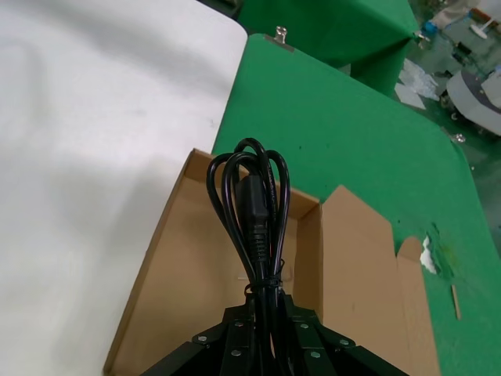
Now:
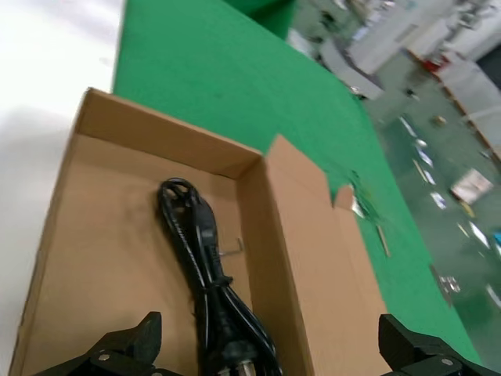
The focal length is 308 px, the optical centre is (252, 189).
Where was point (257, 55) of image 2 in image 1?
[345, 108]
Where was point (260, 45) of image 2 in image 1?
[350, 98]
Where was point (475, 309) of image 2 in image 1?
out of view
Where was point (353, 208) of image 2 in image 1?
[423, 262]
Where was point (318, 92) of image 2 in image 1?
[408, 142]
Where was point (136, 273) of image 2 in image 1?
[205, 279]
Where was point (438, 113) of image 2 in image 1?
out of view
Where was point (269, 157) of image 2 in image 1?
[324, 205]
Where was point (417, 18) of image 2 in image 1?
out of view
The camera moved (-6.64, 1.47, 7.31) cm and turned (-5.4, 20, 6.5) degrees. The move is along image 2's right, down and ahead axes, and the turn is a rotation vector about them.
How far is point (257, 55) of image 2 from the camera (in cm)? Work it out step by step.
Same point in image 1: (345, 108)
Lens distortion: small
Without the rotation = (345, 108) rotated by (5.4, -20, -6.5) degrees = (225, 76)
Shift in x = 225 − 257 = -32 px
Pixels from centre = 225 − 252 = -27 px
Depth = (focal length × move right − pixels from centre × move ahead) ÷ shift = (308 × (-6.64) − (-27) × 7.31) ÷ (-32) = (-2045.12 − (-197.37)) ÷ (-32) = -1847.75 ÷ (-32) = 57.7 cm
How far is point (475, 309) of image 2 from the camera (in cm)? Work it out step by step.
Same point in image 1: out of view, so can't triangulate
Estimated depth ≈ 236.2 cm
